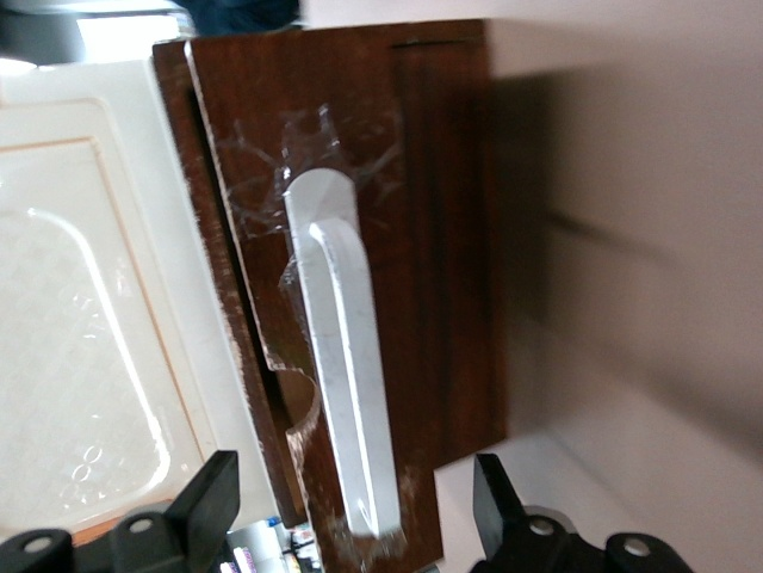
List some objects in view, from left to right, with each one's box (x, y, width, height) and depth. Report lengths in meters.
- white cabinet door: [0, 62, 275, 476]; 0.299 m
- dark brown wooden drawer: [154, 21, 353, 552]; 0.297 m
- white door handle: [285, 168, 116, 369]; 0.185 m

